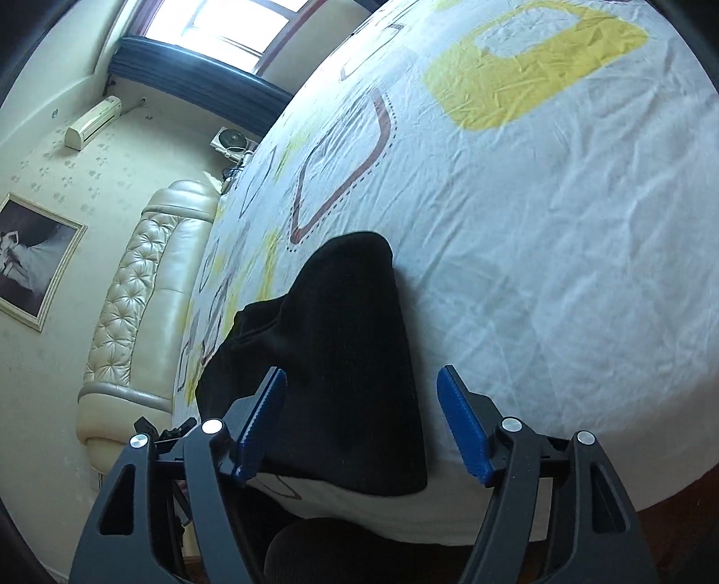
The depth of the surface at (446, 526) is 11.1 cm.
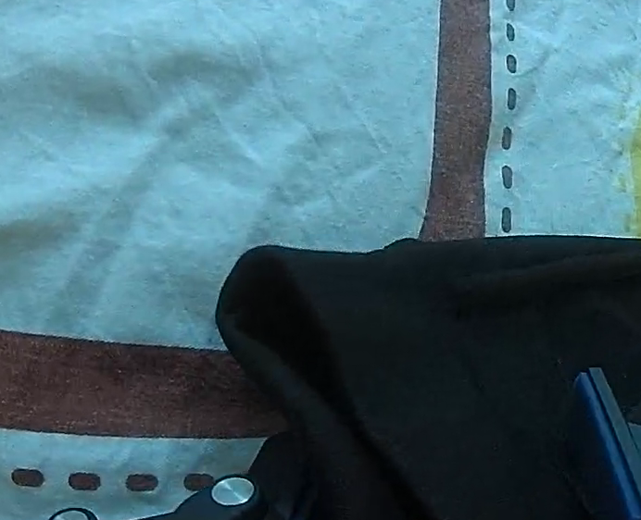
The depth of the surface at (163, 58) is 11.3 cm.
